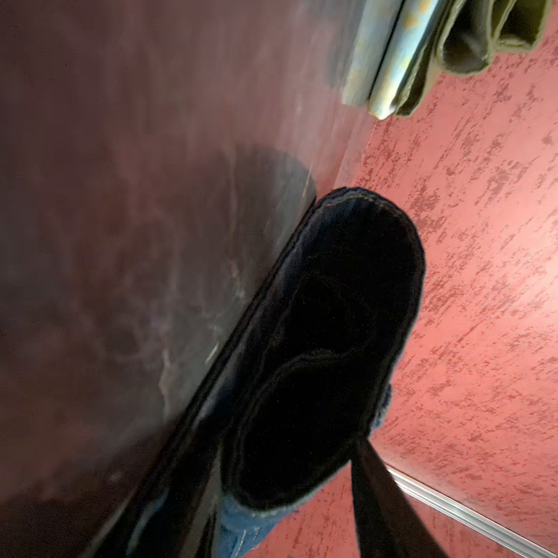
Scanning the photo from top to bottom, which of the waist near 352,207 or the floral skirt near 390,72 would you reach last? the waist
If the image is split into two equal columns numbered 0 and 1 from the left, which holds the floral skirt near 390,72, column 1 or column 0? column 1
